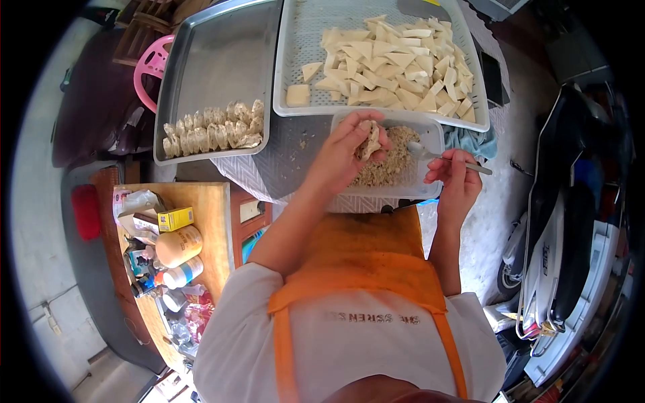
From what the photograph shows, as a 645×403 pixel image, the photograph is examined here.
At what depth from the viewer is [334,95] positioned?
0.374m

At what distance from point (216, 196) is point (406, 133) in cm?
55.7

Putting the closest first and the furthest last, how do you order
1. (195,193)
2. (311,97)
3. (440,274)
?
(440,274) → (311,97) → (195,193)

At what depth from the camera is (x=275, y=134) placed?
0.401 metres

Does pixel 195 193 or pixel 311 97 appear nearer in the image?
pixel 311 97

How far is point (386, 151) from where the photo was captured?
377 mm

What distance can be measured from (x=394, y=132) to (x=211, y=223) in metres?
0.592

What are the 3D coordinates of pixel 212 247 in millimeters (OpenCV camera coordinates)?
(-381, 119, 610)

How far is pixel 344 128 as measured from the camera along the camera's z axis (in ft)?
0.888

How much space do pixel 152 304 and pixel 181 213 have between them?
68.4cm

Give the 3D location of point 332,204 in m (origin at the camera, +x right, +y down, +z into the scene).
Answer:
(0.013, -0.015, 0.430)

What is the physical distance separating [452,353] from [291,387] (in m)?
0.173

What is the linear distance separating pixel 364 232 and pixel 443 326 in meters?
0.253

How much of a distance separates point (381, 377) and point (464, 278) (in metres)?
1.399

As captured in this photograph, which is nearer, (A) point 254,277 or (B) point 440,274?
(A) point 254,277

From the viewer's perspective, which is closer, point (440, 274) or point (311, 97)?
point (440, 274)

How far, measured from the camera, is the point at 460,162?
238 millimetres

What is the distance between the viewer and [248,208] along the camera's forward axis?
858 mm

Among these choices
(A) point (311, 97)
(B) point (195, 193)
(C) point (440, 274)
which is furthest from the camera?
(B) point (195, 193)

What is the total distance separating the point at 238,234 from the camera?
712 millimetres

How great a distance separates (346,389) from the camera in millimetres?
123

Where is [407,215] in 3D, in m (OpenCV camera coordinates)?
(0.198, 0.009, 0.482)

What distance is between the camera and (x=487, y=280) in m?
1.099
